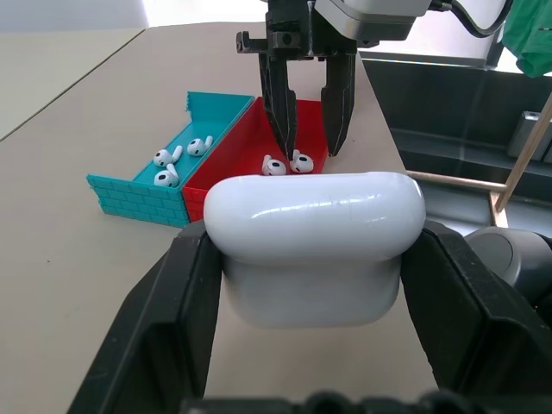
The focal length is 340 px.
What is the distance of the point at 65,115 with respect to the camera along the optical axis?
38.0 centimetres

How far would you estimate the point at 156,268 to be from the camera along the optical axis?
7.3 centimetres

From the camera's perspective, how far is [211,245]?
0.280 ft

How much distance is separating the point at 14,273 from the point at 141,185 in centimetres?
9.4

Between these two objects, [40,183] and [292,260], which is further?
[40,183]

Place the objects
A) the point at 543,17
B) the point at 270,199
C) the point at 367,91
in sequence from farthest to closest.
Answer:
the point at 543,17 → the point at 367,91 → the point at 270,199

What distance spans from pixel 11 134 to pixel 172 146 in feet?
0.636

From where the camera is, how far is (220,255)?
0.302ft

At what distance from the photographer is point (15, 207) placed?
0.254 metres

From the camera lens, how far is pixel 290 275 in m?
0.086

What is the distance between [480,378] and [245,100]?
0.292m

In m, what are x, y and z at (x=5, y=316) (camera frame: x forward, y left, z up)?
(0.183, 0.148, -0.059)

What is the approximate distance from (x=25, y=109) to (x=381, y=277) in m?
0.467

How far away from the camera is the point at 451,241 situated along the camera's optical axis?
7.5cm

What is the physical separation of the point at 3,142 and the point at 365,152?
355mm

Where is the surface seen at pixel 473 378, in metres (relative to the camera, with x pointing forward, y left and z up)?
(0.065, -0.039, -0.033)

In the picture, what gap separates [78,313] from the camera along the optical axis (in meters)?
0.182

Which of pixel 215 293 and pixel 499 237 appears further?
pixel 499 237

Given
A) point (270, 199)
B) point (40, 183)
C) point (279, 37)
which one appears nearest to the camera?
point (270, 199)

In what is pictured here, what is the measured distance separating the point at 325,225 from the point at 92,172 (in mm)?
272

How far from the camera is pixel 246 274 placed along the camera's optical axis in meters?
0.088

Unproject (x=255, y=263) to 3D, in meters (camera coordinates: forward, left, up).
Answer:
(0.081, 0.005, -0.013)

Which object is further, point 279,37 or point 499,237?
point 499,237
